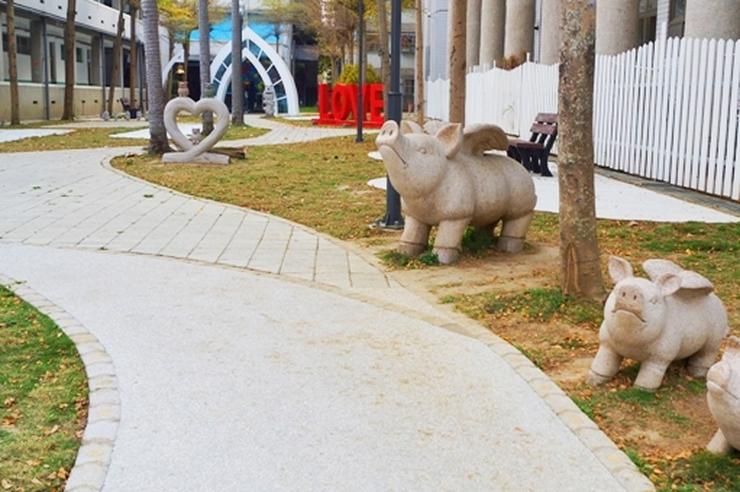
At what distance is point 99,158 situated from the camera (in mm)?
19453

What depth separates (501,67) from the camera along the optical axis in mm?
24985

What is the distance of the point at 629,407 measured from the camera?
4821mm

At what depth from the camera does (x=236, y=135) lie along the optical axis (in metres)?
29.3

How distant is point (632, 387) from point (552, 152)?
1533 centimetres

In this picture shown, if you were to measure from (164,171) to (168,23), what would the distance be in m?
40.4

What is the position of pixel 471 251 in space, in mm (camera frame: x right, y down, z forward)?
(933, 46, 8878)

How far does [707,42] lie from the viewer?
12610 millimetres

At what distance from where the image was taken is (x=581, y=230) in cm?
669

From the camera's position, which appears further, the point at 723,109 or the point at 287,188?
the point at 287,188

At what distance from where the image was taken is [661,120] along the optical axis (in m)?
14.0

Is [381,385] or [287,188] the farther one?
[287,188]

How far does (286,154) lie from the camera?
2094 cm

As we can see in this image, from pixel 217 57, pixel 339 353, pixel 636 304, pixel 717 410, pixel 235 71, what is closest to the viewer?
pixel 717 410

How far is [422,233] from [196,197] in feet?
18.1

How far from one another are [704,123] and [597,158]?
418 cm

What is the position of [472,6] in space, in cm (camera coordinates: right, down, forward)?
(340, -790, 3201)

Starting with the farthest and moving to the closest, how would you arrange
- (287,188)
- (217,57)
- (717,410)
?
(217,57) > (287,188) > (717,410)

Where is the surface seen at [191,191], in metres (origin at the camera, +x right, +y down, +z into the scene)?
(-2.51, -0.77, 13.99)

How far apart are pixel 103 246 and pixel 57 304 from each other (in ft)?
8.29

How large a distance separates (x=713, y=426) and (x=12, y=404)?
3430 millimetres

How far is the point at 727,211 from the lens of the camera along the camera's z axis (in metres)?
11.1
